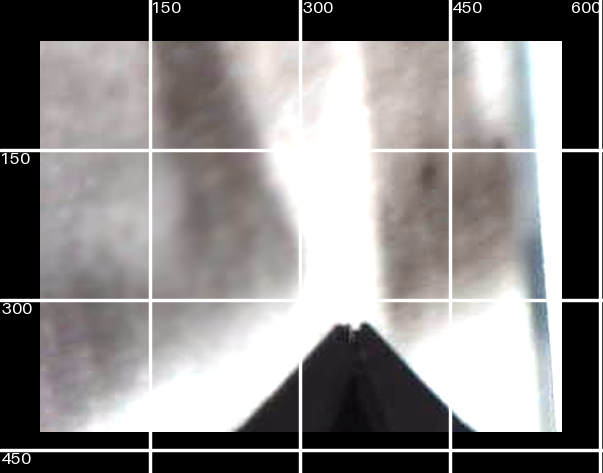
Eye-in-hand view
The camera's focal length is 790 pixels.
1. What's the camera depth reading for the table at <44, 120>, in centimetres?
approximately 11.2 cm
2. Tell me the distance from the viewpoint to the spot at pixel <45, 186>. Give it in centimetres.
approximately 11.4 cm
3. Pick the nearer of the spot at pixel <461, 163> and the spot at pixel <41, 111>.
the spot at pixel <41, 111>
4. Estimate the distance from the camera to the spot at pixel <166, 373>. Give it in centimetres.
approximately 13.4 cm
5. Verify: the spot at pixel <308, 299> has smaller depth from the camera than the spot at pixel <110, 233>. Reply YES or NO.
NO
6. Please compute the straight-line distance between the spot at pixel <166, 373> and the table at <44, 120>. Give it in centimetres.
approximately 4.6 cm
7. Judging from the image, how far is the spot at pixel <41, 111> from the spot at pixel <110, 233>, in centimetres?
approximately 2.1 cm
